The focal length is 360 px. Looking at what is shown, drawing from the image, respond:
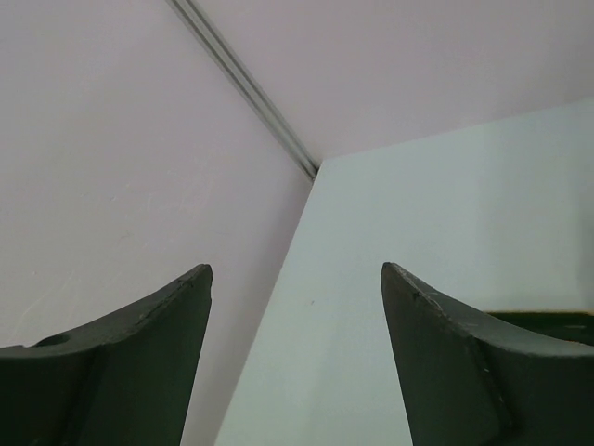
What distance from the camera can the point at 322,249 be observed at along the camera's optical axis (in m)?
0.712

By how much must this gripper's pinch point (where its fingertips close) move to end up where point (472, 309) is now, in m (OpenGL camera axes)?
(0.045, -0.003, 0.059)

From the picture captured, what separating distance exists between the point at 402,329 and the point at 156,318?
7.6 centimetres

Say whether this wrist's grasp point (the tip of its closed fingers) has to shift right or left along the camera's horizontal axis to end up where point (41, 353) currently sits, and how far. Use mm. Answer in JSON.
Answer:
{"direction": "left", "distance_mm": 38}

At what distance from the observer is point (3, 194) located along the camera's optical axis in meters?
0.435

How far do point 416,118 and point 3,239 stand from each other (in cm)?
68.3

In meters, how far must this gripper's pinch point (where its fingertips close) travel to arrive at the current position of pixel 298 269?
0.570

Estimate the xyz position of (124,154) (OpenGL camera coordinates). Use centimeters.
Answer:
(-27.1, 11.0, -55.7)

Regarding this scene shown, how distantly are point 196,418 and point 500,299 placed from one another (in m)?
0.513

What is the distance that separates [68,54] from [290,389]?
589 millimetres

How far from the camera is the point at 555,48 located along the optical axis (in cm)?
53.1

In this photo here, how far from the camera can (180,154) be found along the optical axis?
25.07 inches

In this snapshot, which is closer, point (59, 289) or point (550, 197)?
point (59, 289)

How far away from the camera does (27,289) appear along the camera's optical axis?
0.446m

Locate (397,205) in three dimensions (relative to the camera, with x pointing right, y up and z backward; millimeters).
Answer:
(179, 37, -666)

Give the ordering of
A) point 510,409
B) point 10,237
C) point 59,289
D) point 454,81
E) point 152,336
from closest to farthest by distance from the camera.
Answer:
point 510,409 → point 152,336 → point 10,237 → point 59,289 → point 454,81

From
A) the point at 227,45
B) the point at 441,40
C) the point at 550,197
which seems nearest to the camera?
the point at 550,197

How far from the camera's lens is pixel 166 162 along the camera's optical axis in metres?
0.614

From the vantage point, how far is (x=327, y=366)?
0.551m

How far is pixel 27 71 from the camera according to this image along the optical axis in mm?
466

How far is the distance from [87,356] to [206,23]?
2.460ft

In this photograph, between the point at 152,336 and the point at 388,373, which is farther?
the point at 388,373

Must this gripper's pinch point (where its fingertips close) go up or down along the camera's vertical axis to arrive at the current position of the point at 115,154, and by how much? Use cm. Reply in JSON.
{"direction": "up", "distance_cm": 12.5}

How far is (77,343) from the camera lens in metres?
0.069

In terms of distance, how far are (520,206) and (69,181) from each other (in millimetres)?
641

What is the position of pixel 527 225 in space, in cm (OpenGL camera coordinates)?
(31.9, 0.1, -50.5)

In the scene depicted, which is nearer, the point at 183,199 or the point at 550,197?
the point at 550,197
